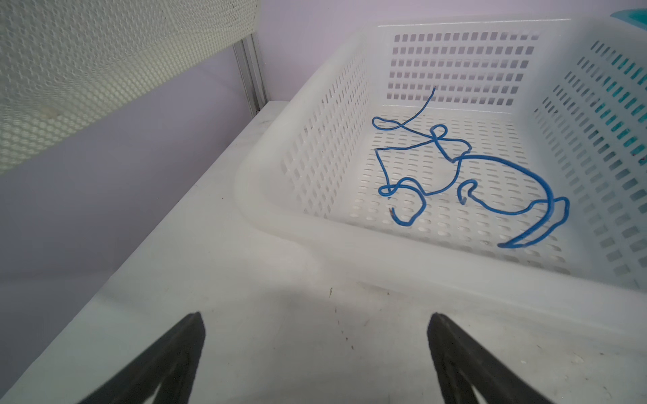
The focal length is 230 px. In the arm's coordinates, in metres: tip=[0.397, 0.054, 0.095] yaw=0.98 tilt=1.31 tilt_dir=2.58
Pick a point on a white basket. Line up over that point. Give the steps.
White basket: at (542, 86)
Where the gripper would land: (328, 380)
Gap right in the picture ≈ 0.280 m
Gap up in the picture ≈ 0.253 m
Picture right, in the arm's axes = (cos(yaw), sin(yaw)) = (cos(0.98), sin(0.98)) = (0.557, 0.830)
Picture up, in the arm's axes = (-sin(yaw), cos(yaw)) = (-0.830, 0.557)
Move = gap right × picture right + gap up × picture up = 0.280 × (0.557, 0.830) + 0.253 × (-0.830, 0.557) = (-0.054, 0.373) m
New position = tip + move = (0.397, 0.054) + (-0.054, 0.373) = (0.343, 0.427) m
Distance to move = √((-0.054)² + 0.373²) = 0.377 m
Already lined up (within 0.02 m)? 0.377 ≥ 0.02, so no
